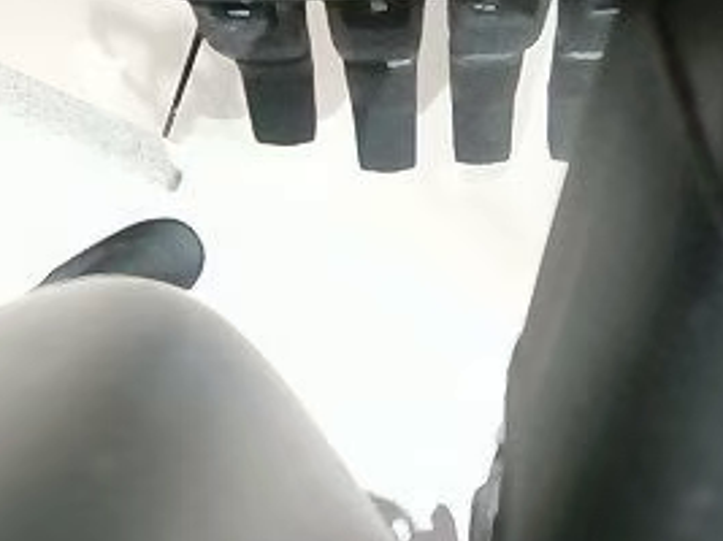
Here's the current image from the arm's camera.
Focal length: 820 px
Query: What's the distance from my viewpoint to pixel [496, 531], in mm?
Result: Looks like 73 mm.
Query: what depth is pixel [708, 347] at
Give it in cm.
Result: Roughly 4.7 cm.
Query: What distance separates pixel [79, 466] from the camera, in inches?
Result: About 5.0 in.
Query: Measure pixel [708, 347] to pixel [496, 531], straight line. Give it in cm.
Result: I get 3.3 cm.
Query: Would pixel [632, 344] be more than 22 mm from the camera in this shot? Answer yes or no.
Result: Yes.
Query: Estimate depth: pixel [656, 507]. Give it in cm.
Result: About 5.4 cm from the camera.
